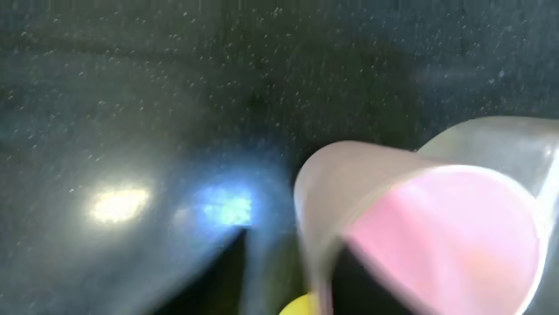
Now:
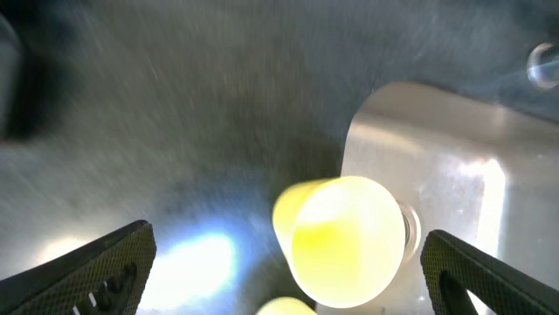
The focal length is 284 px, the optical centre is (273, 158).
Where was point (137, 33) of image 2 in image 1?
[13, 127]
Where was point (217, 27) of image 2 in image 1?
[149, 85]
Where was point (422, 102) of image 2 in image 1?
[501, 130]
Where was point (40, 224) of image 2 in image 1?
out of view
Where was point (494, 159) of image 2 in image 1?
out of view
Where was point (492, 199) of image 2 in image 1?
out of view
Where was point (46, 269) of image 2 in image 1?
on the gripper
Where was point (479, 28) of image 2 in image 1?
out of view
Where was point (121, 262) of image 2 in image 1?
on the gripper
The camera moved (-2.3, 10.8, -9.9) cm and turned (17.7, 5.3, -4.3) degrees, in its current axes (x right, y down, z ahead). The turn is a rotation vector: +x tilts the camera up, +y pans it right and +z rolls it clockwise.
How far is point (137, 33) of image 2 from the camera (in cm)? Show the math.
Match in image 1: (13, 127)
Lens distortion: small
Corrected for the turn = (13, 127) rotated by (-17.7, -5.3, 4.3) degrees = (-41, 194)
Disparity in x = -41 - 137 = -178 px
Pixels from centre = -41 - 273 = -314 px
Depth = (focal length * move right - pixels from centre * move ahead) / disparity = (284 * (-2.3) - (-314) * (-9.9)) / (-178) = (-653.2 - 3108.6) / (-178) = -3761.8 / (-178) = 21.1 cm
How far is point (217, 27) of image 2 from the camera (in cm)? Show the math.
Match in image 1: (149, 85)
Lens distortion: small
Corrected for the turn = (149, 85) rotated by (-17.7, -5.3, 4.3) degrees = (124, 163)
Disparity in y = 163 - 27 = 136 px
Pixels from centre = 163 - 158 = 5 px
Depth = (focal length * move down - pixels from centre * move ahead) / disparity = (284 * 10.8 - 5 * (-9.9)) / 136 = (3067.2 - (-49.5)) / 136 = 3116.7 / 136 = 22.9 cm
